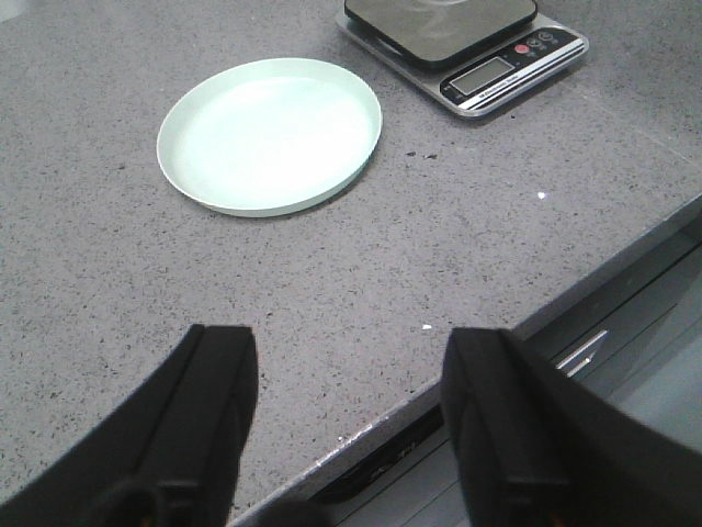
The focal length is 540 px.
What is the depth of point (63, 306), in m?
0.371
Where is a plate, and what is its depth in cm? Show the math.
Position in the image: (270, 134)
Opposite edges: (156, 152), (382, 124)
Span in the image = √((382 − 156)² + (152 − 124)²) = 228 px
Real span ≈ 18.1 cm
Distance from the camera = focal length × real span ÷ span in the image = 540 × 18.1 ÷ 228 = 42.9 cm
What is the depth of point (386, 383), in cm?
31.5
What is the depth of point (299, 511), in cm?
15.1
